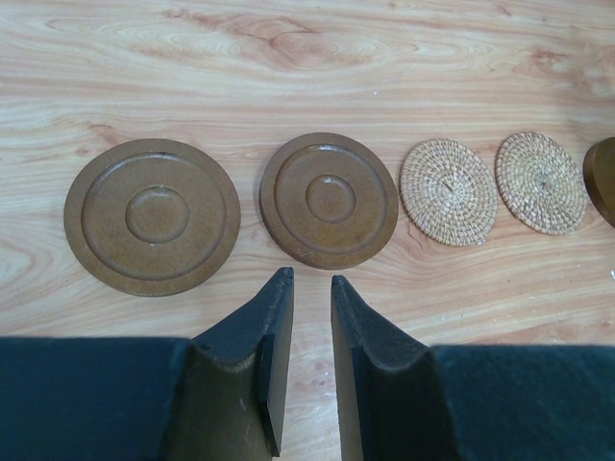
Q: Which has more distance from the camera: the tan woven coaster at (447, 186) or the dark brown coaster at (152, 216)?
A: The tan woven coaster.
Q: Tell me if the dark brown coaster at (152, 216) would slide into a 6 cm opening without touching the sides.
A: No.
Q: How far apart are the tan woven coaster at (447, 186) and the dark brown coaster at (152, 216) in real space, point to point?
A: Roughly 239 mm.
